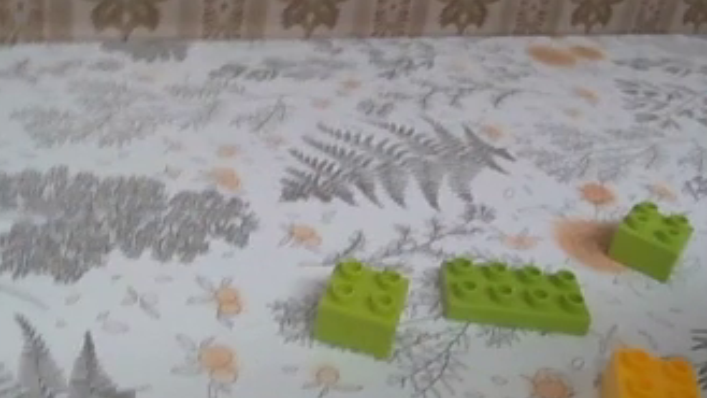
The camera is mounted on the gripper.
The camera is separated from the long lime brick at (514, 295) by 360 mm.
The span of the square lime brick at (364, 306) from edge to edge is 30 mm.
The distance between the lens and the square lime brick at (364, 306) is 329 mm.
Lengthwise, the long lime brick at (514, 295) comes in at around 64 mm.
